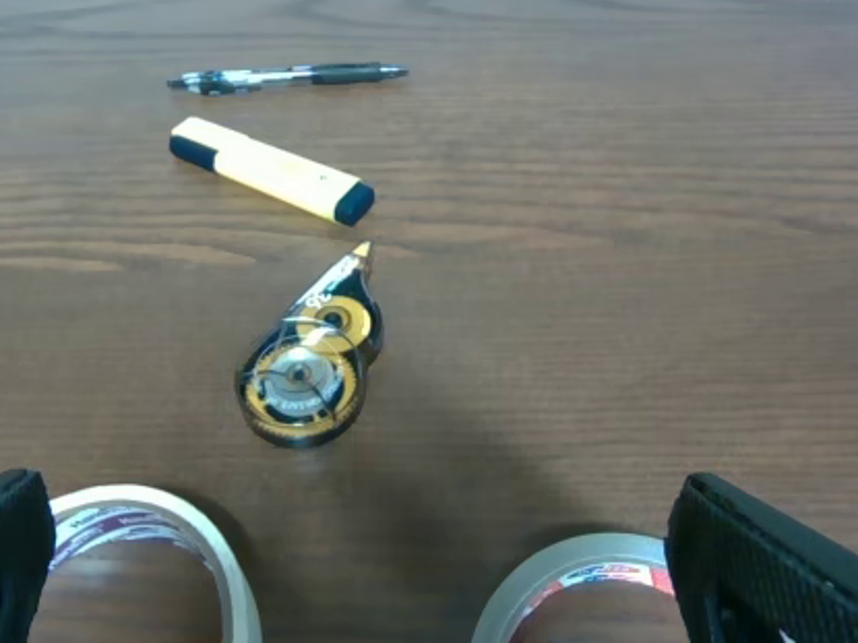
[request] To keep a napkin apart from the tape roll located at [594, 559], which side of the photo, right or left, should it be placed on?
A: right B: left
[reply] B
[request] Where, right or left, would the tape roll be in a left-right mirrored copy of the picture?
A: right B: left
[reply] B
